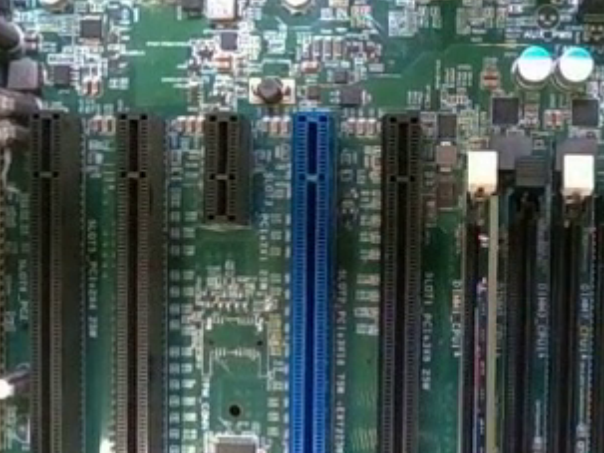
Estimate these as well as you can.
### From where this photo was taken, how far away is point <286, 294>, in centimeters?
19.0 cm

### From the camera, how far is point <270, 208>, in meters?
0.192 m

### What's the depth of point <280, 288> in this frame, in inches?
7.5 in

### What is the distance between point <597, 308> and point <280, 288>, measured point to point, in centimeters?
7.5 cm

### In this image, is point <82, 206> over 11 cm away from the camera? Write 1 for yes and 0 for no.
1

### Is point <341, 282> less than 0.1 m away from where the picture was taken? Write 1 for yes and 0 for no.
0

